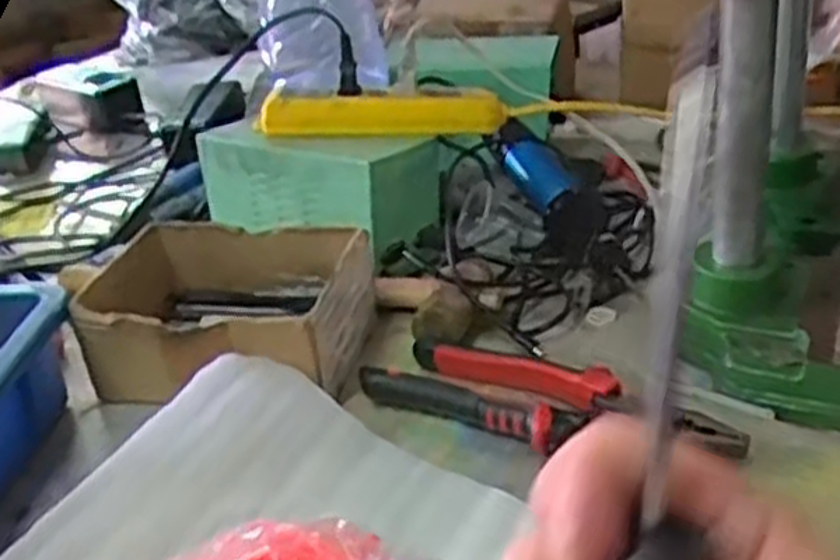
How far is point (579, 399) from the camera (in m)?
0.576
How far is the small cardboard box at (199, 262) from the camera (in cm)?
67.3
